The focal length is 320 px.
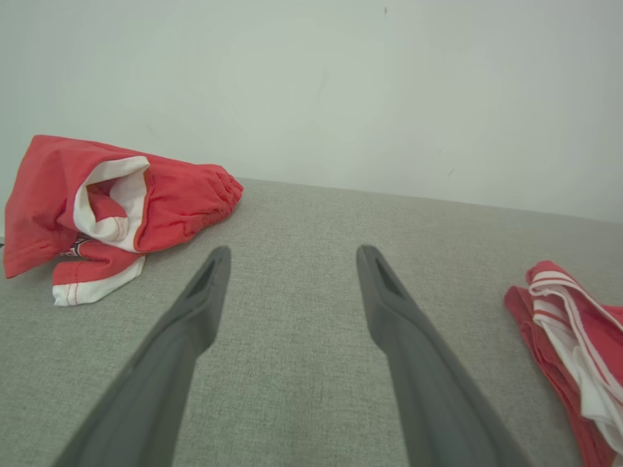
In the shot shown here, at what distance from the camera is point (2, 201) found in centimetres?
66.6

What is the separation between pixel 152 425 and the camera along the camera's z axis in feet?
0.184

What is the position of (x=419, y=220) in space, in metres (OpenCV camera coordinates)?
(0.131, -0.016, 0.392)

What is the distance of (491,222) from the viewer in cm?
41.1

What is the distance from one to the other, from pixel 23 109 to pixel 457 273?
2.640ft

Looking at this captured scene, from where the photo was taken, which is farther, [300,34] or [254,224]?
[300,34]

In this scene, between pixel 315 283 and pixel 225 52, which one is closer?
pixel 315 283

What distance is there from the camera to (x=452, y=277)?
11.52 inches

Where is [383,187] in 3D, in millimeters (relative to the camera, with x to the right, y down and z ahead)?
(143, -90, 644)

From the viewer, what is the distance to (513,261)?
1.074 ft

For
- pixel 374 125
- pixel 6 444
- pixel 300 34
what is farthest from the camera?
pixel 374 125

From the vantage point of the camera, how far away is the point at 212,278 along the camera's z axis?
89 mm

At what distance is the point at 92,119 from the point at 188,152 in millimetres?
194

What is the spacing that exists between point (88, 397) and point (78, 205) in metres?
0.128

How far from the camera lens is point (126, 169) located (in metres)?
0.245

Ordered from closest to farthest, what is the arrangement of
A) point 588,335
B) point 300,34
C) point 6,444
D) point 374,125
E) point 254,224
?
point 6,444 → point 588,335 → point 254,224 → point 300,34 → point 374,125

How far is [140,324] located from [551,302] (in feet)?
0.965

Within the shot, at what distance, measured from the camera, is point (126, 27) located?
516 millimetres

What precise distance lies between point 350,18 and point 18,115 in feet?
2.152

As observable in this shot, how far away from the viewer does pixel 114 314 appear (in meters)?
0.222

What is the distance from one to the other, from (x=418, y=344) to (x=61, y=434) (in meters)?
0.200

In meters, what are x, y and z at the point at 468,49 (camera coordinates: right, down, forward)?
(0.255, -0.300, 0.533)

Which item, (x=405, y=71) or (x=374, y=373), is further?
(x=405, y=71)
